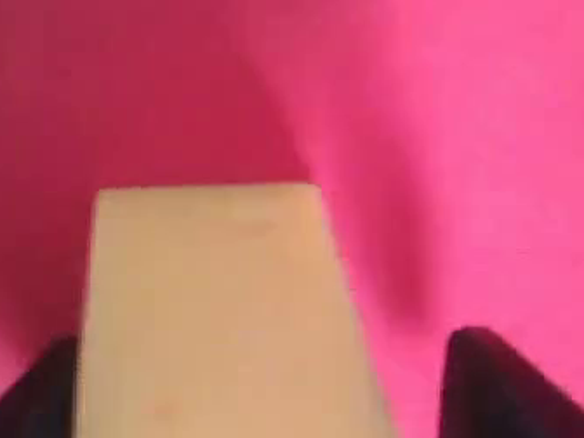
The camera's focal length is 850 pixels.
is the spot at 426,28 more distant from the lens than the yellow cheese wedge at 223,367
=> Yes.
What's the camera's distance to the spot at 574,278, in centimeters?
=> 13.4 centimeters.
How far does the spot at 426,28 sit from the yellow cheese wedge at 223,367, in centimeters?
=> 5.7 centimeters.
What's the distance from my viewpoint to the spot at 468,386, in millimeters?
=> 120 millimeters.
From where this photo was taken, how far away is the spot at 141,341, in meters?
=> 0.100 meters.
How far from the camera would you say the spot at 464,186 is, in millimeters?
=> 129 millimeters.
